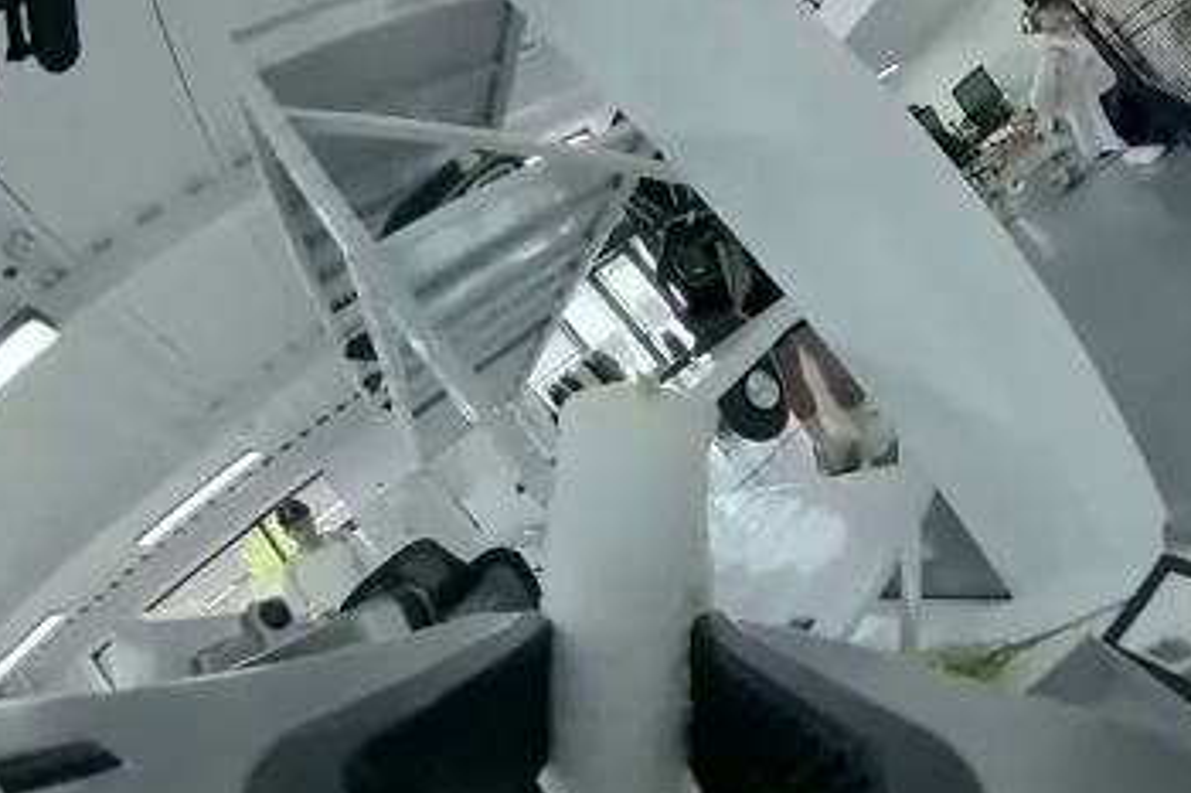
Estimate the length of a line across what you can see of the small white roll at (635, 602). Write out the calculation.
True size ≈ 3.4 cm
Endpoints: (547, 599), (707, 605)
Size in the image = √((707 - 547)² + (605 - 599)²) = 160 px
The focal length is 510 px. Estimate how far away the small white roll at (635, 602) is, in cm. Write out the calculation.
Depth = focal length × true size / size in the image = 510 × 3.4 / 160 = 10.8 cm
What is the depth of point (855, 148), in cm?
61.0
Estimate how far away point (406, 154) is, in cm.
113.2
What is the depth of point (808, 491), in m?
1.18
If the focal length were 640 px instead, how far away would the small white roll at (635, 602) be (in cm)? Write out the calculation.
Depth = focal length × true size / size in the image = 640 × 3.4 / 160 = 13.6 cm
